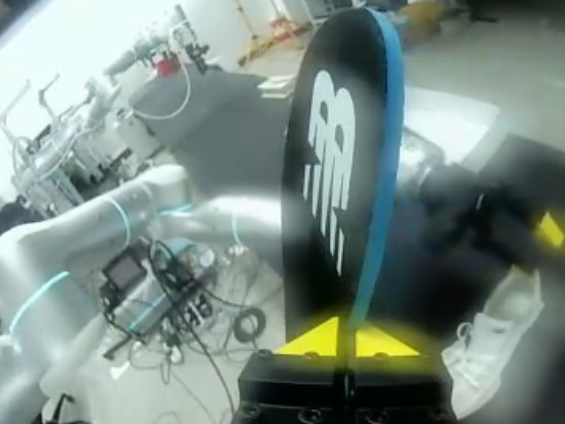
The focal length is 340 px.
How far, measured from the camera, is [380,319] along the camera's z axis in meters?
0.621

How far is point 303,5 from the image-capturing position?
15.153 ft

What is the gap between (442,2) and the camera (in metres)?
2.788

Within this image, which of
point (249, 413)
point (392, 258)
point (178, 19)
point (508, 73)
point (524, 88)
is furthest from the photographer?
point (508, 73)

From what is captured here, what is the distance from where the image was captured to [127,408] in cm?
171.3

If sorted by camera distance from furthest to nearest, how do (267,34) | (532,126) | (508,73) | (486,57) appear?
1. (267,34)
2. (486,57)
3. (508,73)
4. (532,126)

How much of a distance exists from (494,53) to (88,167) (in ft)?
14.224

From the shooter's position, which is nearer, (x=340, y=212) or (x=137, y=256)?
(x=340, y=212)

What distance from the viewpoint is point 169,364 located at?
1.795m

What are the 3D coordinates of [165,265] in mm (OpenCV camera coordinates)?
(-809, 366, 2190)

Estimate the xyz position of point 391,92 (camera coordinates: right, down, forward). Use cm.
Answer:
(2.9, -3.3, 8.6)

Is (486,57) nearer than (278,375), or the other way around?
(278,375)

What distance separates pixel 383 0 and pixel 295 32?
1.766 meters

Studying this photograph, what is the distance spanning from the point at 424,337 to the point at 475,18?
3938 millimetres

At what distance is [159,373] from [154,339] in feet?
0.867

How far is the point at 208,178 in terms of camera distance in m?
1.331

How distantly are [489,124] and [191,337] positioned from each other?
184.2 centimetres

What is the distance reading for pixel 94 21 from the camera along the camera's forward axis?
320.5 centimetres

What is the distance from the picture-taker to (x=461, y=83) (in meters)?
2.285

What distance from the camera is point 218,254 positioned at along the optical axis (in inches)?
85.98

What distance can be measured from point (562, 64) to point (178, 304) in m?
3.442

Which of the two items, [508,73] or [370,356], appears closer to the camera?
[370,356]

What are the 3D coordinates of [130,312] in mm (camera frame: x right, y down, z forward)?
(-962, 609, 1871)
